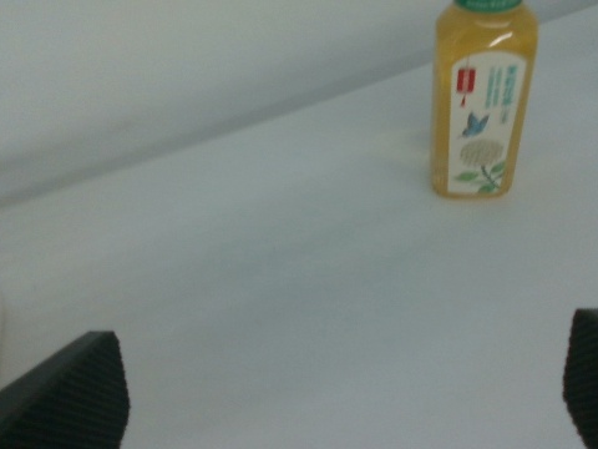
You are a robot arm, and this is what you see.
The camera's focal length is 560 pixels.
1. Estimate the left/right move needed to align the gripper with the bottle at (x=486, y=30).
It comes to 0.093 m right.
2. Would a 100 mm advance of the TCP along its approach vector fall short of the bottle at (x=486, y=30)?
Yes.
